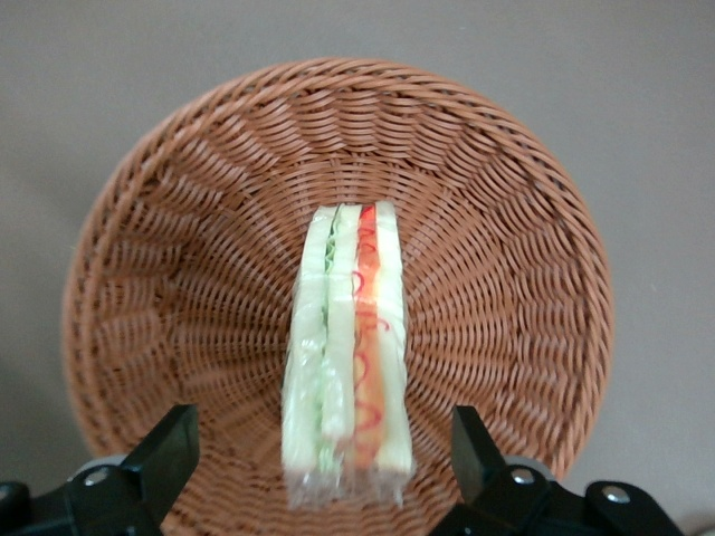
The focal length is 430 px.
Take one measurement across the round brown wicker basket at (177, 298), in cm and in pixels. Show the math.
Real span ≈ 28.5 cm
Edge pixels: (65, 297), (610, 297)
Span in pixels = 610 - 65 = 545 px
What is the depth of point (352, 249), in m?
0.220
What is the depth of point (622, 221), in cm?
28.7
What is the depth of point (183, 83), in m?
0.259
